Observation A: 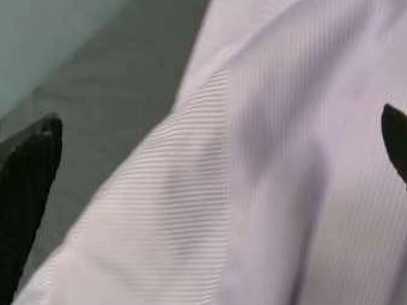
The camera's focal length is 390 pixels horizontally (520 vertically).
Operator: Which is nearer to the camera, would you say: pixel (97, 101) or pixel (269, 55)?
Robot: Pixel (269, 55)
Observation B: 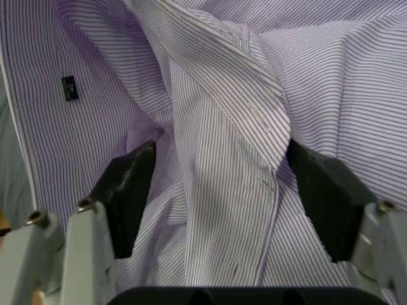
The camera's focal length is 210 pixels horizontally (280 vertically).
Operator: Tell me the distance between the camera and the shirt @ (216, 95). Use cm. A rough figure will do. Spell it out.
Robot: Fifteen centimetres
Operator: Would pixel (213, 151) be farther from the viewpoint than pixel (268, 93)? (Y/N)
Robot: Y
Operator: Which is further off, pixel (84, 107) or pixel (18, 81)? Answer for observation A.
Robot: Pixel (18, 81)
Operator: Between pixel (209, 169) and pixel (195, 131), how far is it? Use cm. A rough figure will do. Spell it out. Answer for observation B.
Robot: Three centimetres
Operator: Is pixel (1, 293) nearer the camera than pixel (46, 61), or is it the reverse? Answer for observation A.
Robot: Pixel (1, 293)
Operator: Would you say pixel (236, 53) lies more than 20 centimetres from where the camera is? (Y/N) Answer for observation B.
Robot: N
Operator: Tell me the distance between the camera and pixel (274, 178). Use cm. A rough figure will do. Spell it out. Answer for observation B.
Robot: Thirteen centimetres
